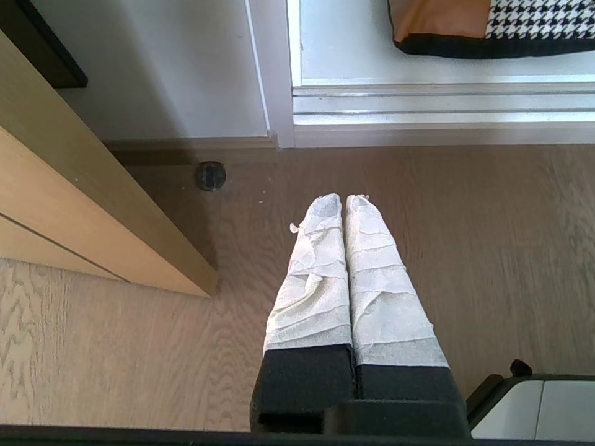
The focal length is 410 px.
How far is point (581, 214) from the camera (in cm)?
77.8
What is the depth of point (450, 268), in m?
0.746
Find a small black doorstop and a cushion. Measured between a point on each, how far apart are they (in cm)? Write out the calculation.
Small black doorstop: at (210, 176), depth ≈ 80.6 cm
Cushion: at (503, 28), depth ≈ 72.0 cm
Offset across the image ≈ 60.4 cm
Depth offset = 80.6 − 72.0 = 8.6 cm
Straight-line distance = √(offset across the image² + depth offset²) = √(60.4² + 8.6²) = 61.0 cm
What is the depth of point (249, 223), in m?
0.783
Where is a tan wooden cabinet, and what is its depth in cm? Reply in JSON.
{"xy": [26, 186], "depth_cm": 31.1}
